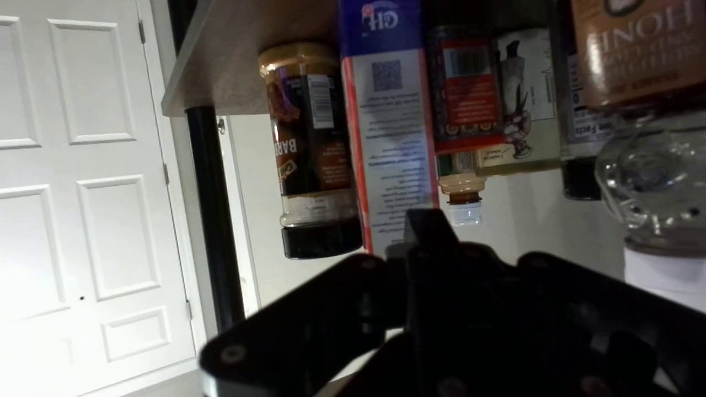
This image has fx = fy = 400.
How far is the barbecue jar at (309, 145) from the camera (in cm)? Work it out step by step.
Actual span: about 13.7 cm
Endpoints: (295, 41), (325, 257)
Span in the image = sqrt((325 - 295)^2 + (257 - 41)^2) = 218 px
Distance from the camera = focal length * actual span / span in the image = 400 * 13.7 / 218 = 25.1 cm
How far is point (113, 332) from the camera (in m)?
2.029
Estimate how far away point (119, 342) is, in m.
2.041
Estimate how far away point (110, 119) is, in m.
2.039
